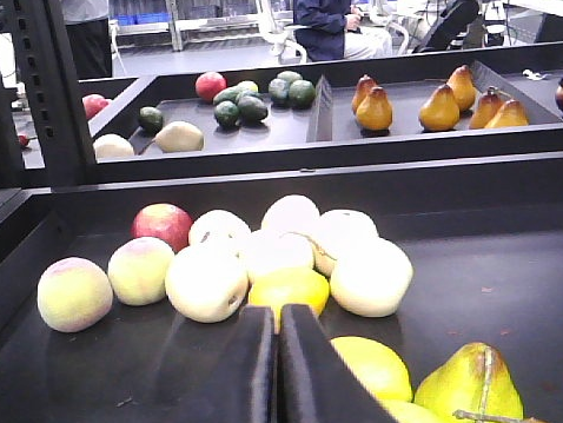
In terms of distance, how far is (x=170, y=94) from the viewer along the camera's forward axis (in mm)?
1582

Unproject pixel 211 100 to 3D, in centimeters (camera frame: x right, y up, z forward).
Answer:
(-18.5, 29.1, 152.8)

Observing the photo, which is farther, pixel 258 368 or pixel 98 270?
pixel 98 270

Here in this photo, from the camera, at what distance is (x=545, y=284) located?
0.641 meters

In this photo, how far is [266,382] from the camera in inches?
3.48

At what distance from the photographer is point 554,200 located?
2.690 ft

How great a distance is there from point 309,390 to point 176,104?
1.508 m

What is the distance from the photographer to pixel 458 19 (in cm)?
240.4

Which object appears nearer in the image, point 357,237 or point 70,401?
point 70,401

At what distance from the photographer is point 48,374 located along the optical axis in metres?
0.570

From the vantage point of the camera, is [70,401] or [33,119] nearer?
[70,401]

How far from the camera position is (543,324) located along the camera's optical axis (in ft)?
1.891

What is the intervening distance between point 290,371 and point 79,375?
526 millimetres

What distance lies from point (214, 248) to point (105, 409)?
0.629 feet

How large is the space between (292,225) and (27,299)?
1.086ft

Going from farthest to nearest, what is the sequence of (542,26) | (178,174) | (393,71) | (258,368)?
(542,26), (393,71), (178,174), (258,368)

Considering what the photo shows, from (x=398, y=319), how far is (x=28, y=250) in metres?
0.492

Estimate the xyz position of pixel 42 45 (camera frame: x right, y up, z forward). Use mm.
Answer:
(-322, 224, 785)

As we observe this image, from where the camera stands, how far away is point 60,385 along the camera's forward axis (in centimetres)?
55.3

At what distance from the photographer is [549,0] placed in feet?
7.881

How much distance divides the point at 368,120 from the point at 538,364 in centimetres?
72.4

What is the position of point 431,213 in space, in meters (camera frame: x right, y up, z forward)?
(0.210, -0.003, 0.824)

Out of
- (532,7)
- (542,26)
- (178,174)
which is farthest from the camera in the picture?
(542,26)
